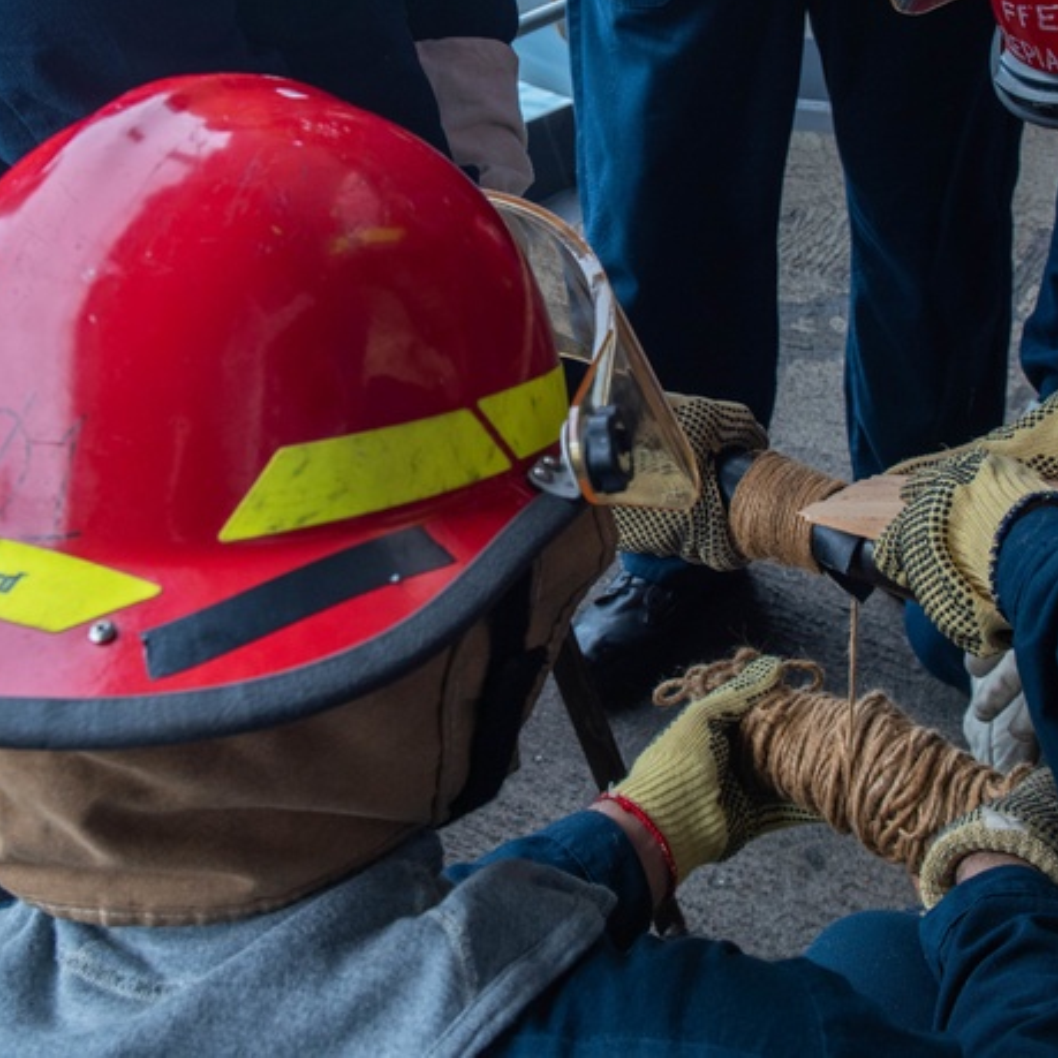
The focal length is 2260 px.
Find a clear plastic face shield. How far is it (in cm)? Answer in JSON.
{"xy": [609, 381], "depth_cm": 96.3}
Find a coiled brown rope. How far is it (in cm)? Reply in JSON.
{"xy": [849, 759], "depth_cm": 116.9}
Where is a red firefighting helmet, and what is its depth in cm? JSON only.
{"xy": [208, 436], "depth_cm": 89.0}
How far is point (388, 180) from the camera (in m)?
0.938
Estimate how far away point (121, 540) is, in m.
0.893
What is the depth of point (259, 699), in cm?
83.4
